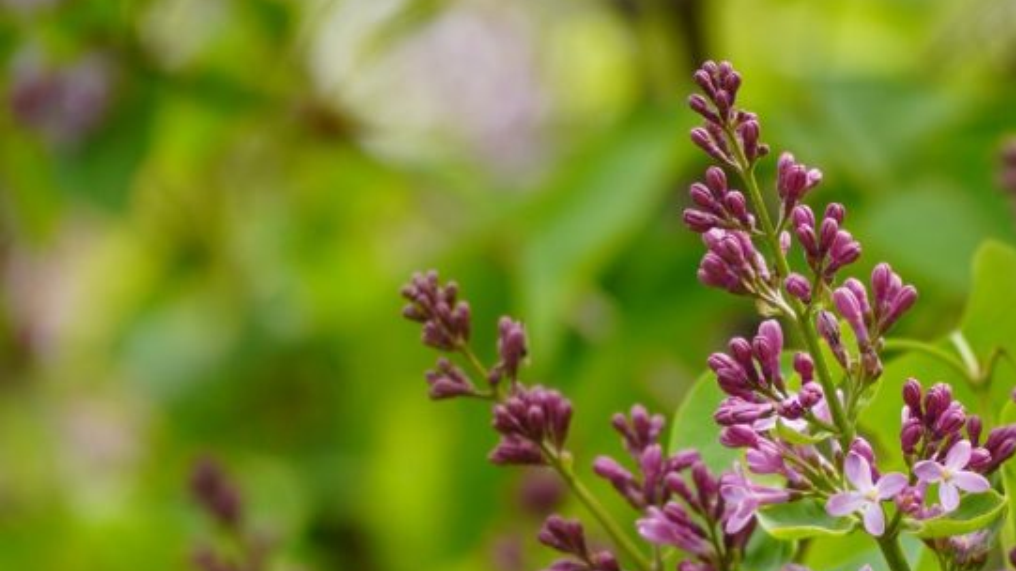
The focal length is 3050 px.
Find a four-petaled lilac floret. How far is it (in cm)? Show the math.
Position in the image: (866, 493)
Edges: (864, 453), (866, 530)
Apparent size = √((866 - 864)² + (530 - 453)²) = 77 px
Actual size ≈ 1.5 cm
Depth = focal length · actual size / apparent size = 3050 · 1.5 / 77 = 59.4 cm
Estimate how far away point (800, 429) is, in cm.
59.4
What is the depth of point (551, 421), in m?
0.640
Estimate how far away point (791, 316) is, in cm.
60.2
